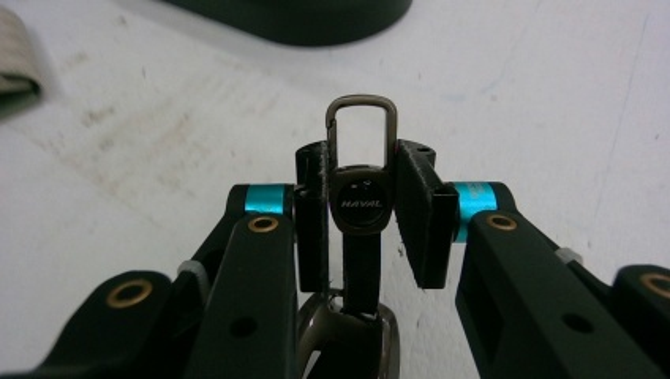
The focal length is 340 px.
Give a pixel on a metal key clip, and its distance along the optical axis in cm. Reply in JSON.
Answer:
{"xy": [361, 196], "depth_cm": 10.1}

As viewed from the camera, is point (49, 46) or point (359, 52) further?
point (49, 46)

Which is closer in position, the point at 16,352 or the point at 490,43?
the point at 16,352

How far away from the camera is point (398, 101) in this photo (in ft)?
0.707

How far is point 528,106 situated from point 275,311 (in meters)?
0.210

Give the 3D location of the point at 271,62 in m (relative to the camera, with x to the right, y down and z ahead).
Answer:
(-0.045, -0.091, 0.246)

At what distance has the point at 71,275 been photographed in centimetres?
16.6

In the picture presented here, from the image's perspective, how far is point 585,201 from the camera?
171 mm

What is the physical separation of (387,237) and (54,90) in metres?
0.256

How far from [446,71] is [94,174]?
22.8 cm

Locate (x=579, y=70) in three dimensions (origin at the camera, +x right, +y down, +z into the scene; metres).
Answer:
(0.158, -0.077, 0.220)

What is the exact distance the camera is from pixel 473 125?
0.201m

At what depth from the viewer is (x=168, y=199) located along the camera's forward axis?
0.619 ft

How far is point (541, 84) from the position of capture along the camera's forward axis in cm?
21.5

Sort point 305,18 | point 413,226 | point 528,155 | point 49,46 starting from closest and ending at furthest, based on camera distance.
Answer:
point 413,226, point 528,155, point 305,18, point 49,46

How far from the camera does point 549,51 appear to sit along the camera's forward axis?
0.233 meters

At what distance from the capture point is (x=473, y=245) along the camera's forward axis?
0.075 meters

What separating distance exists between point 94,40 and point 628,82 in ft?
1.268
